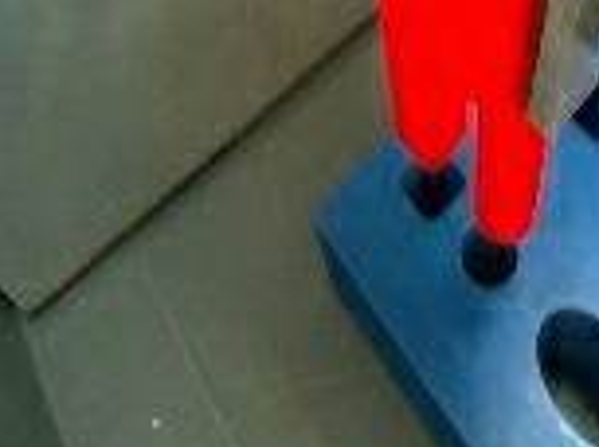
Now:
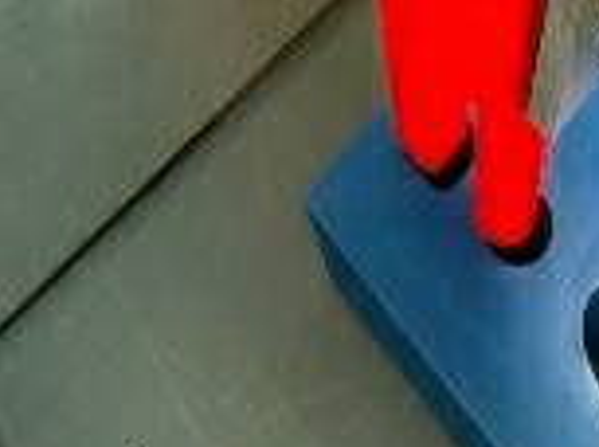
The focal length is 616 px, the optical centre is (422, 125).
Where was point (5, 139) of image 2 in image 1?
[60, 141]
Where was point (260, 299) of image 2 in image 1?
[270, 297]
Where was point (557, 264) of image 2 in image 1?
[520, 289]
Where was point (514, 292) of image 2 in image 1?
[484, 307]
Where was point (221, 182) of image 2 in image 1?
[239, 192]
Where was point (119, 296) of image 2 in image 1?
[148, 283]
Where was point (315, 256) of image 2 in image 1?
[318, 264]
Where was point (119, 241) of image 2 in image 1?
[149, 235]
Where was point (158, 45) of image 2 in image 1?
[192, 68]
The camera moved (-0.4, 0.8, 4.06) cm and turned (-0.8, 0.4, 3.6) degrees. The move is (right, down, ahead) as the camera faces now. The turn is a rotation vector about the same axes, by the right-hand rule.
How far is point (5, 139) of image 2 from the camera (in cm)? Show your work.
Match in image 1: (60, 141)
Lens distortion: small
Without the rotation = (60, 141) rotated by (0.8, -0.4, -3.6) degrees = (56, 155)
Disparity in x = 56 - 5 = 51 px
Pixels from centre = 56 - 422 = -366 px
Depth = (focal length * move right - pixels from centre * move ahead) / disparity = (616 * (-0.4) - (-366) * 4.06) / 51 = (-246.4 - (-1485.96)) / 51 = 1239.56 / 51 = 24.3 cm
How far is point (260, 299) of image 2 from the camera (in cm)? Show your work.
Match in image 1: (270, 297)
Lens distortion: small, but non-square pixels can throw off triangulation
Depth by eye ~ 24.7 cm
